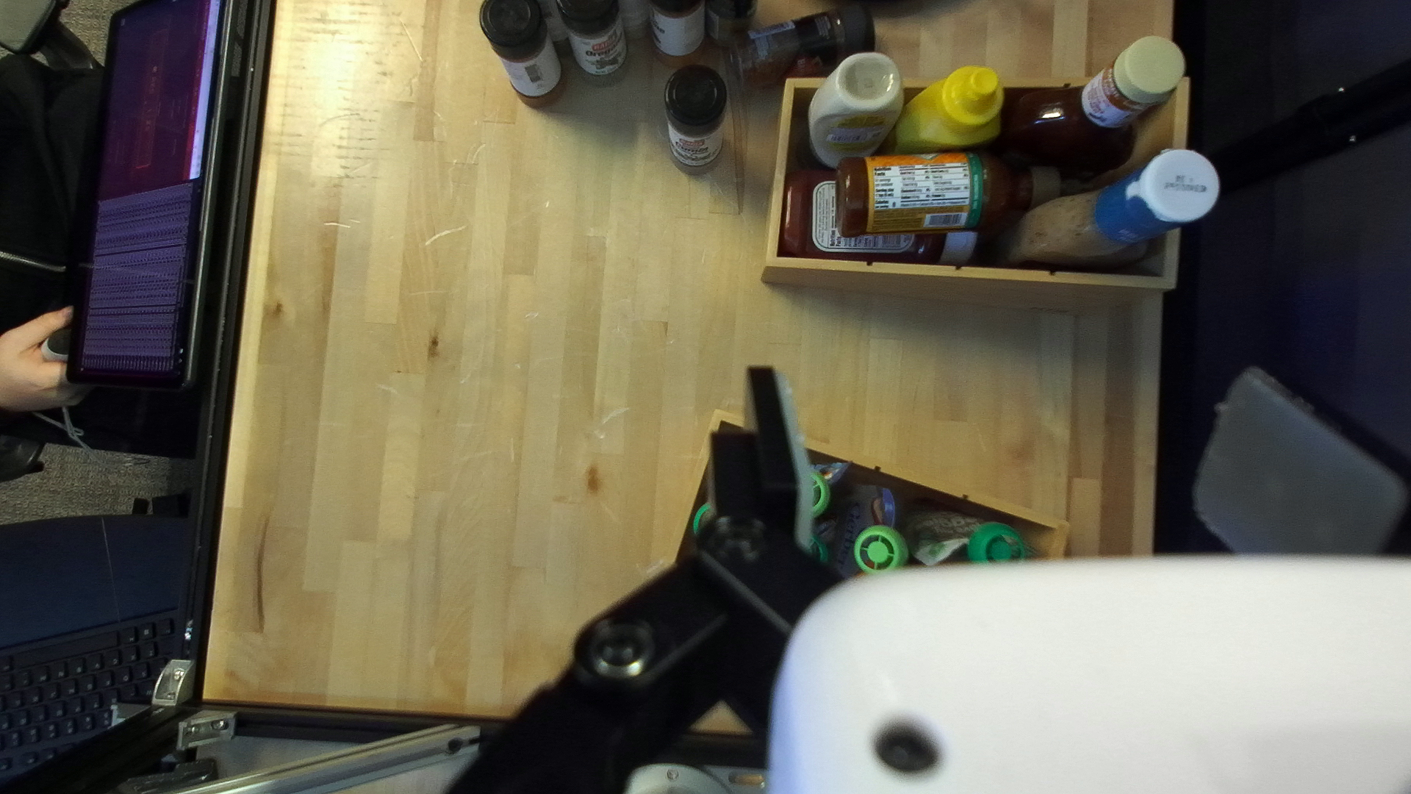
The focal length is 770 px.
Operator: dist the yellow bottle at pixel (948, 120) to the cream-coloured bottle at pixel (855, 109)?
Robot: My estimate is 0.064 m.
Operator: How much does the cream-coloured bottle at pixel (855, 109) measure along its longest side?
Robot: I'd guess 0.091 m.
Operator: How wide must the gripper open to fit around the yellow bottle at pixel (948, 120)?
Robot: About 0.046 m, judging by the image.
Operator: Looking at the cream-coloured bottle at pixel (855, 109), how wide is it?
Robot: The cream-coloured bottle at pixel (855, 109): about 0.056 m.
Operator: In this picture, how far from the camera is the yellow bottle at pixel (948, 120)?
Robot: Close to 0.511 m.
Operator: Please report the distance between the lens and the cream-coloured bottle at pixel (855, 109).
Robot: Somewhere near 0.505 m.
